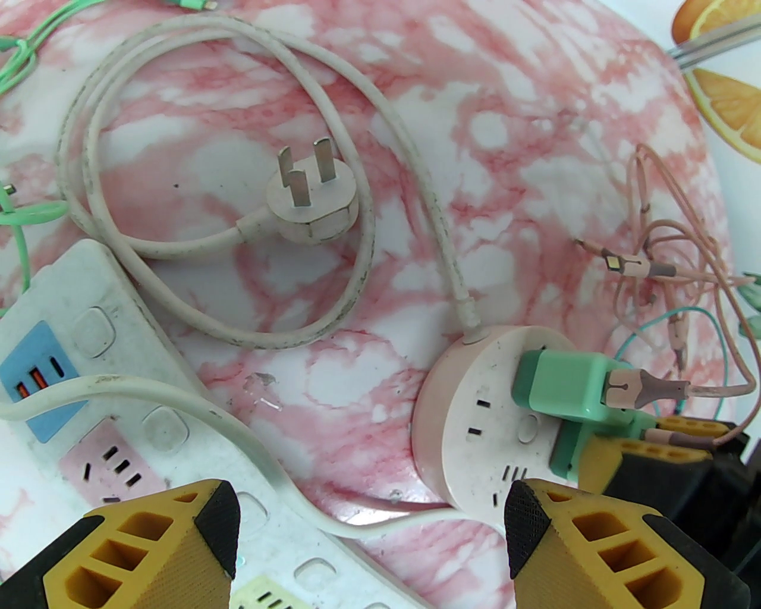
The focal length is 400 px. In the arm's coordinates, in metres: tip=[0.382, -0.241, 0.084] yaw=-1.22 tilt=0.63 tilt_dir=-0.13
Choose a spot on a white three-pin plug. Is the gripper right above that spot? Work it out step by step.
White three-pin plug: pixel (308, 201)
Where the gripper would land: (289, 426)
Gap right in the picture ≈ 0.000 m
Gap up in the picture ≈ 0.087 m
Picture right, in the arm's axes = (cos(yaw), sin(yaw)) = (cos(-1.22), sin(-1.22)) = (0.344, -0.939)
Picture up, in the arm's axes = (-sin(yaw), cos(yaw)) = (0.939, 0.344)
Move = gap right × picture right + gap up × picture up = 0.000 × (0.344, -0.939) + 0.087 × (0.939, 0.344) = (0.082, 0.030) m
Goal = tip + move = (0.382, -0.241) + (0.082, 0.030) = (0.464, -0.211) m
Length of the move = √(0.082² + 0.030²) = 0.087 m
Lined up (within 0.02 m)? 0.087 ≥ 0.02, so no
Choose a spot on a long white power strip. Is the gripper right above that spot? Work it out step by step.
Long white power strip: pixel (140, 346)
Where the gripper would land: (289, 426)
Gap right in the picture ≈ -0.058 m
Gap up in the picture ≈ 0.034 m
Picture right, in the arm's axes = (cos(yaw), sin(yaw)) = (cos(-1.22), sin(-1.22)) = (0.344, -0.939)
Picture up, in the arm's axes = (-sin(yaw), cos(yaw)) = (0.939, 0.344)
Move = gap right × picture right + gap up × picture up = -0.058 × (0.344, -0.939) + 0.034 × (0.939, 0.344) = (0.012, 0.066) m
Goal = tip + move = (0.382, -0.241) + (0.012, 0.066) = (0.394, -0.175) m
Length of the move = √(0.012² + 0.066²) = 0.067 m
Lined up (within 0.02 m)? 0.067 ≥ 0.02, so no
